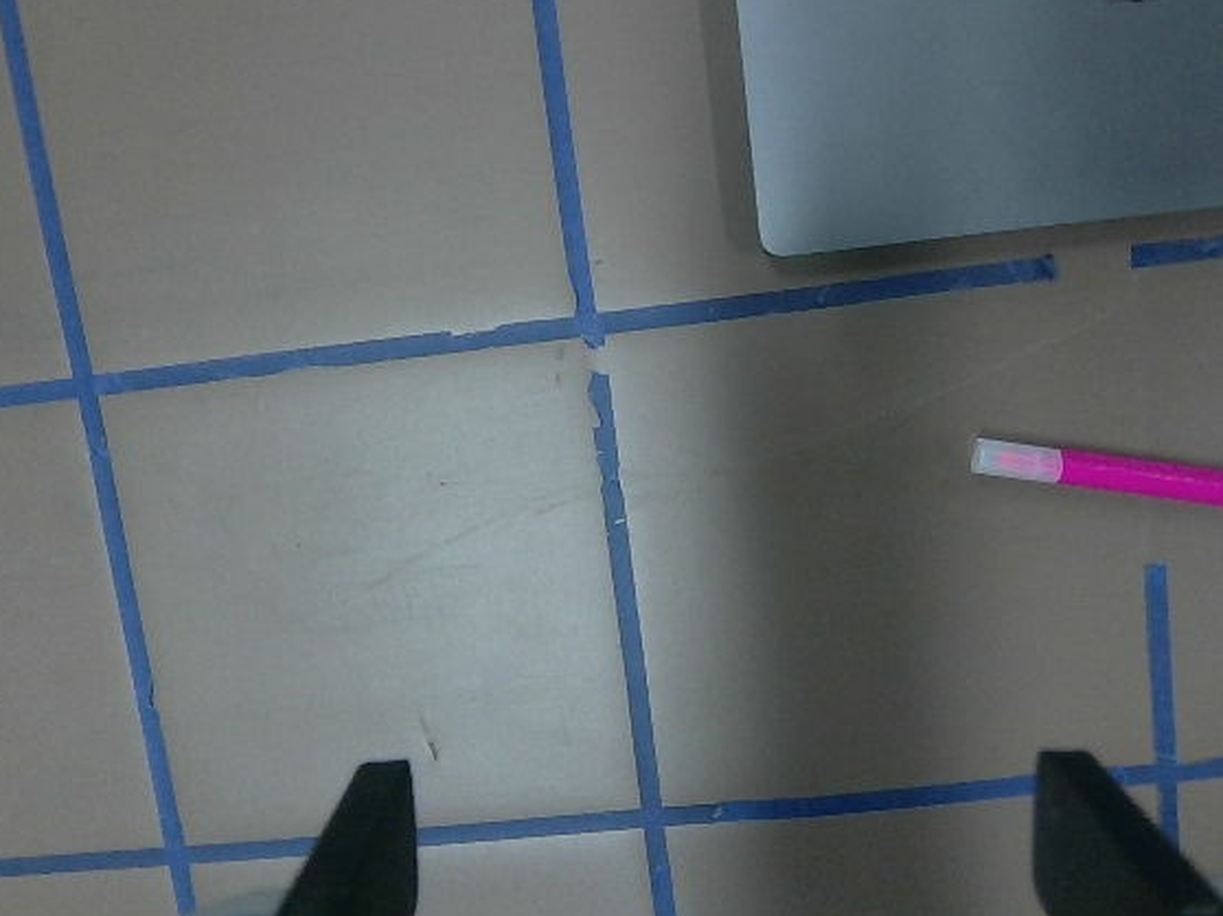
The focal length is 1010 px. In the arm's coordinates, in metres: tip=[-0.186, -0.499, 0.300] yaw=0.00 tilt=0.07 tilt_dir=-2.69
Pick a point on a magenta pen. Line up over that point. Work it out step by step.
Magenta pen: at (1088, 470)
Where the gripper would land: (711, 446)
Error right in the picture ≈ 0.165 m
Error up in the picture ≈ -0.009 m
Picture right, in the arm's axes = (cos(yaw), sin(yaw)) = (cos(0.00), sin(0.00)) = (1.000, 0.000)
Picture up, in the arm's axes = (-sin(yaw), cos(yaw)) = (0.000, 1.000)
Move = error right * picture right + error up * picture up = 0.165 * (1.000, 0.000) + (-0.009) * (0.000, 1.000) = (0.165, -0.009) m
Goal = tip + move = (-0.186, -0.499) + (0.165, -0.009) = (-0.021, -0.508) m
Distance to move = sqrt(0.165^2 + (-0.009)^2) = 0.165 m
Already lined up (within 0.02 m)? 0.165 >= 0.02, so no
